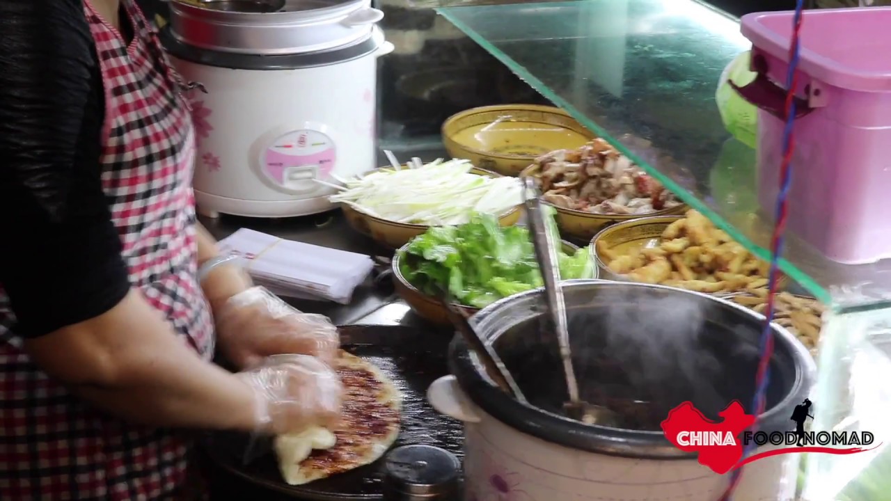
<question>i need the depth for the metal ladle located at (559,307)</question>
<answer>approximately 1.32 m</answer>
